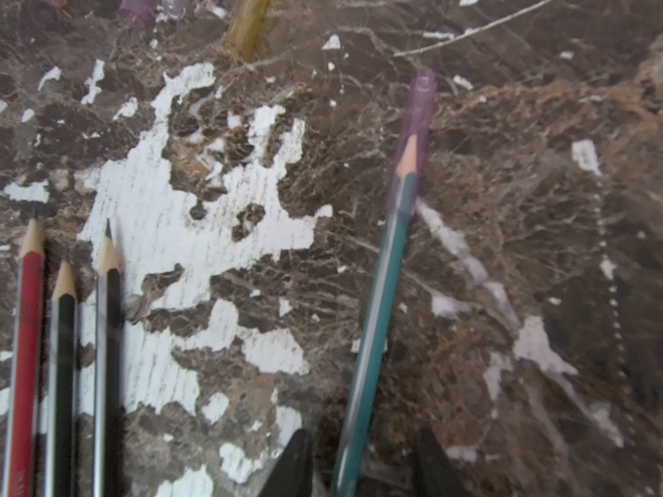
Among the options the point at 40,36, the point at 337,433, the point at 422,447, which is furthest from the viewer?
the point at 40,36

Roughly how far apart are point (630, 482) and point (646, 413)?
0.056 feet

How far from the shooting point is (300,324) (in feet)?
0.366

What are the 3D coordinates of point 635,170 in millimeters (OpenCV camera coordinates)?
(92, -22, 96)

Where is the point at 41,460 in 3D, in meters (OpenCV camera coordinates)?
(-0.099, 0.068, 0.125)

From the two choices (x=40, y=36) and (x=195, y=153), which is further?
(x=40, y=36)

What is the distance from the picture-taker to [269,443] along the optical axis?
10.6 centimetres

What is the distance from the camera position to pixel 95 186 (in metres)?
0.144

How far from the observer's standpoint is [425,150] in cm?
11.3

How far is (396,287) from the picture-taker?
0.106 m

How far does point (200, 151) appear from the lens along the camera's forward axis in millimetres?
135

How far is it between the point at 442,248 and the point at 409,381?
0.129 ft

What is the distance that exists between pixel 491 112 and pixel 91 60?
16.8cm

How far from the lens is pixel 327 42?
0.132 metres

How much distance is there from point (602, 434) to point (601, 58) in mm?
107

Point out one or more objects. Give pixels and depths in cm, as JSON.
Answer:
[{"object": "brown marble bench", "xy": [614, 264], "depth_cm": 9.2}, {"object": "teal pencil", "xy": [376, 317], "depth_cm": 10.2}, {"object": "purple cap", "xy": [420, 105], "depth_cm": 11.6}]

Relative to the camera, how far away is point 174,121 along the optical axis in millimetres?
141

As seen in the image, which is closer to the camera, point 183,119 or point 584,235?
point 584,235
